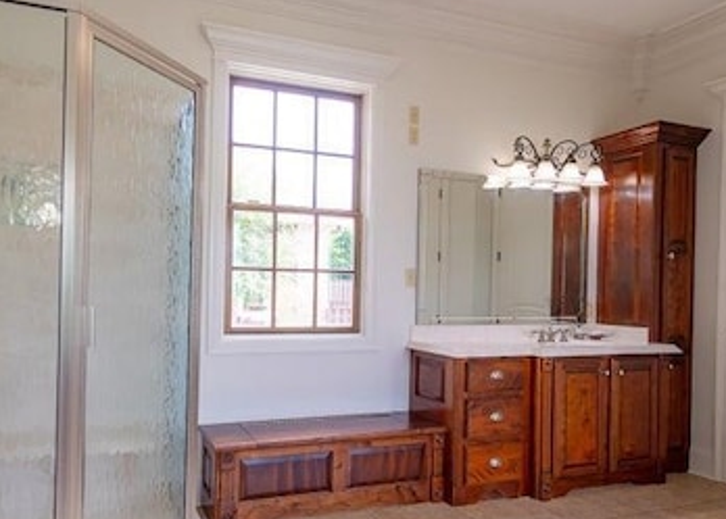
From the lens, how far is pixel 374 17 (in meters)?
3.67

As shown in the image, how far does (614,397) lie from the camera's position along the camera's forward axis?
11.7 ft

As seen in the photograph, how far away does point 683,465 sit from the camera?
3.96 m

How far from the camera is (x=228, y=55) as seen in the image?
3.30m

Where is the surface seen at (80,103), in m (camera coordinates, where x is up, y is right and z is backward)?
(0.46, -0.84, -1.85)

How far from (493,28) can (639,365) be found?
223 cm

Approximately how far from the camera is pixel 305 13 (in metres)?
3.52

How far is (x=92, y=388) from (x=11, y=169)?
0.71 meters

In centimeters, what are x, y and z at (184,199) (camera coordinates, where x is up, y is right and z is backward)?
(23, -70, -244)

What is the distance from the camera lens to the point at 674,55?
4.25 m

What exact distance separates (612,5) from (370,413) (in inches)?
111

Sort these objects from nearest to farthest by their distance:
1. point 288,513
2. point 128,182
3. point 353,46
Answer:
1. point 128,182
2. point 288,513
3. point 353,46

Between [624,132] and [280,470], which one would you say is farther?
[624,132]

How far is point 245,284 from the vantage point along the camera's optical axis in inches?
133

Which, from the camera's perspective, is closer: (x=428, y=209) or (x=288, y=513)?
(x=288, y=513)

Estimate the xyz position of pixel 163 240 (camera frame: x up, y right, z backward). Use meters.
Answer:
(0.07, -0.74, -2.32)

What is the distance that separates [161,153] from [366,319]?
5.49ft

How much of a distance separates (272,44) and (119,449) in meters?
2.23

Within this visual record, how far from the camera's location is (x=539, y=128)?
417 centimetres

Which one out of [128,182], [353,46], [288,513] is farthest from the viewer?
[353,46]

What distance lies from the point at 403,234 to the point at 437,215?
254 mm

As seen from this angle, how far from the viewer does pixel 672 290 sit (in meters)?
3.91
